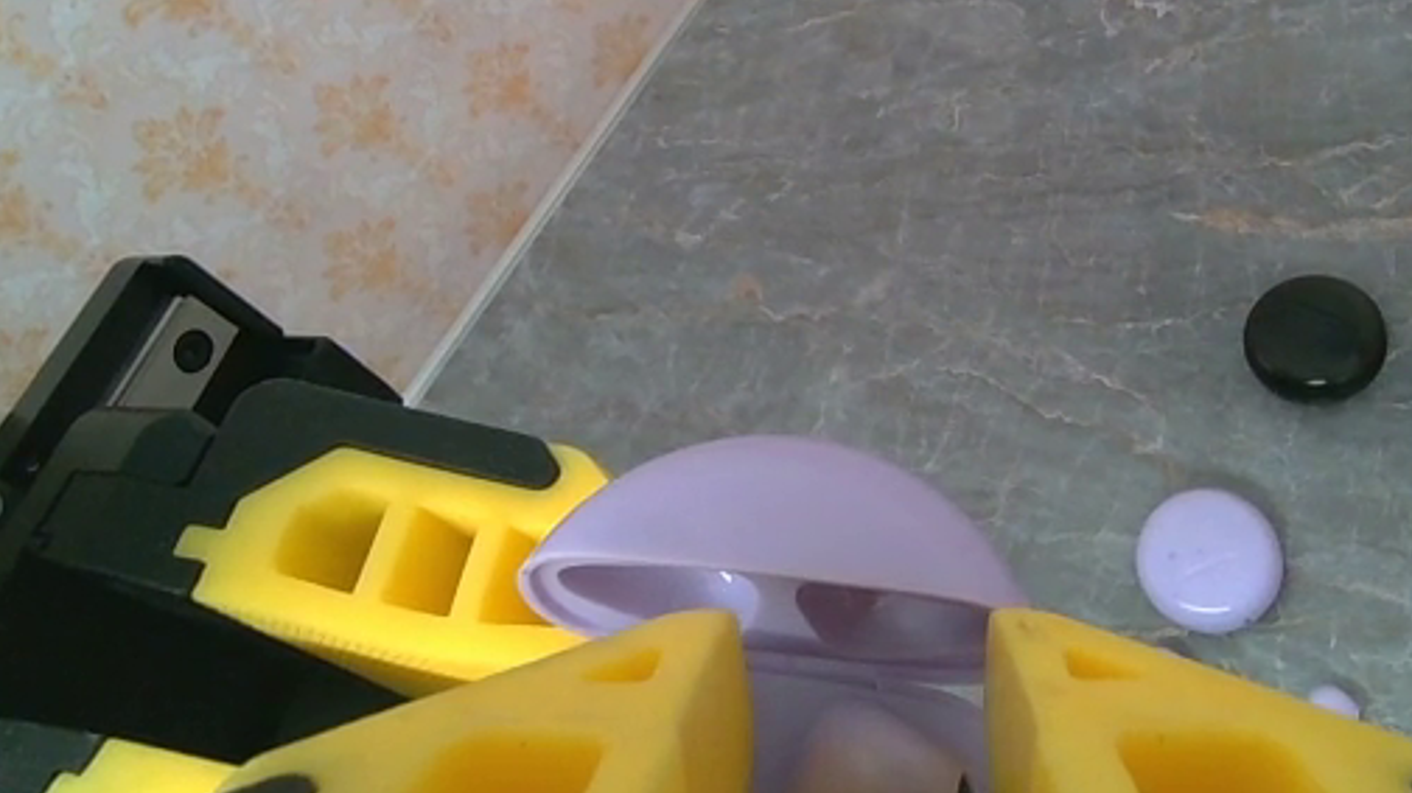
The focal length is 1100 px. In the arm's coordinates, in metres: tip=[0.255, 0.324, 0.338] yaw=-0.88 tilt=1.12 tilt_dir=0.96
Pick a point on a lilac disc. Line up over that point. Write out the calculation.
Lilac disc: at (1208, 550)
Where the gripper would land: (897, 675)
Offset right in the picture ≈ -0.022 m, ignoring height (the point only appears right of the landing spot because of the viewpoint)
Offset up in the picture ≈ 0.101 m
Picture right, in the arm's axes = (cos(yaw), sin(yaw)) = (cos(-0.88), sin(-0.88)) = (0.637, -0.771)
Picture up, in the arm's axes = (-sin(yaw), cos(yaw)) = (0.771, 0.637)
Move = offset right × picture right + offset up × picture up = -0.022 × (0.637, -0.771) + 0.101 × (0.771, 0.637) = (0.064, 0.081) m
Goal = tip + move = (0.255, 0.324) + (0.064, 0.081) = (0.319, 0.405) m
Distance to move = √(0.064² + 0.081²) = 0.103 m
Lined up already (within 0.02 m)? 0.103 ≥ 0.02, so no
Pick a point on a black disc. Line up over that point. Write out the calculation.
Black disc: at (1312, 337)
Where the gripper would land: (897, 675)
Offset right in the picture ≈ 0.028 m
Offset up in the picture ≈ 0.170 m
Picture right, in the arm's axes = (cos(yaw), sin(yaw)) = (cos(-0.88), sin(-0.88)) = (0.637, -0.771)
Picture up, in the arm's axes = (-sin(yaw), cos(yaw)) = (0.771, 0.637)
Move = offset right × picture right + offset up × picture up = 0.028 × (0.637, -0.771) + 0.170 × (0.771, 0.637) = (0.149, 0.087) m
Goal = tip + move = (0.255, 0.324) + (0.149, 0.087) = (0.404, 0.411) m
Distance to move = √(0.149² + 0.087²) = 0.173 m
Lined up already (within 0.02 m)? 0.173 ≥ 0.02, so no
